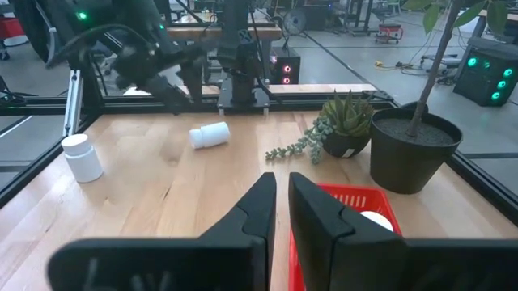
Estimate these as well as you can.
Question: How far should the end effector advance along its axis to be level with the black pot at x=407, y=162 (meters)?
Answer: 0.235 m

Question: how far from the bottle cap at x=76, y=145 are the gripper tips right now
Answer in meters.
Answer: 0.398 m

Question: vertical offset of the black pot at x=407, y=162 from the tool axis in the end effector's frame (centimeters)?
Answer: 9.4 cm down

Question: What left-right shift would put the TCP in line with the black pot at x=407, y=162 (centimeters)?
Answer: 19.5 cm right

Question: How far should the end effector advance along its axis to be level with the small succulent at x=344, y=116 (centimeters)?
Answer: 32.4 cm

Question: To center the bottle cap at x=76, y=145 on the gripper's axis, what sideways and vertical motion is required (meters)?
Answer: 0.283 m left, then 0.081 m down

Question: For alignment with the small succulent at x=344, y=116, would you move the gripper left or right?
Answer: right

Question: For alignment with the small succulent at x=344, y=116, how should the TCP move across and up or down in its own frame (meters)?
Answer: 0.129 m right, then 0.052 m down

